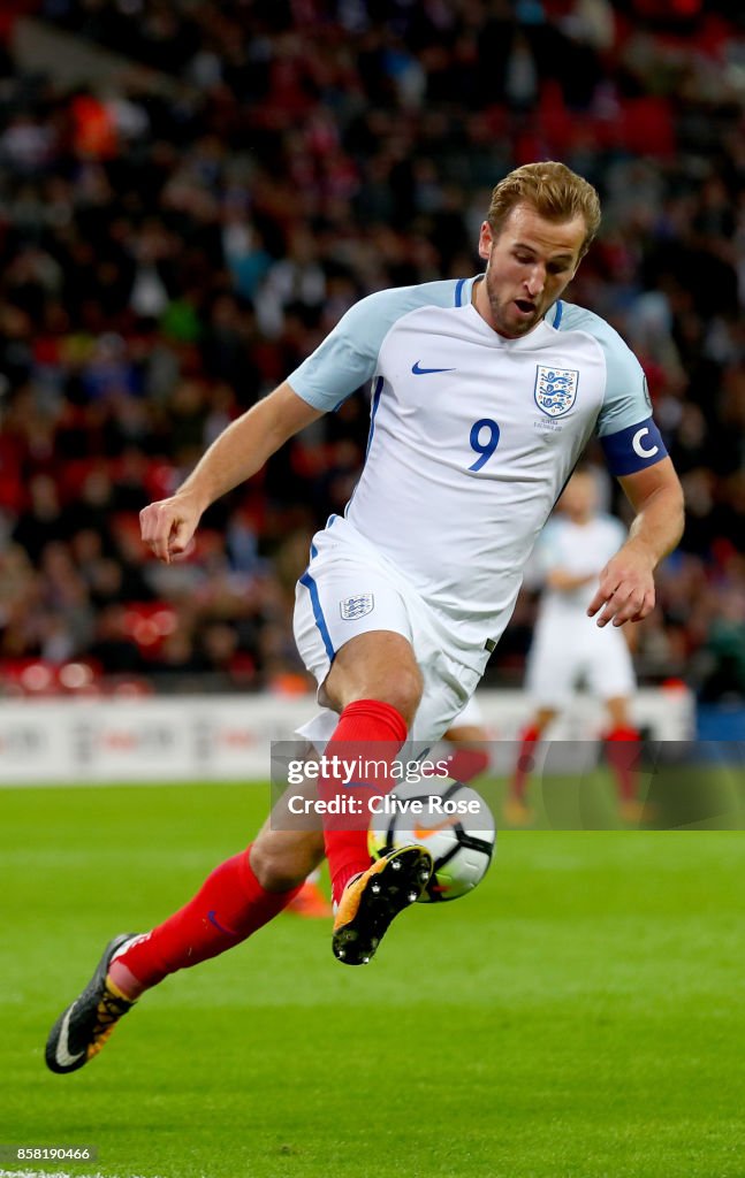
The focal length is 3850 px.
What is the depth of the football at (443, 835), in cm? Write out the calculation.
Opposite edges: (432, 775), (432, 903)
True size ≈ 26.7 cm
Size in the image = 903 - 775 = 128 px
Distance from the camera = focal length · true size / size in the image = 3850 · 26.7 / 128 = 803.1 cm
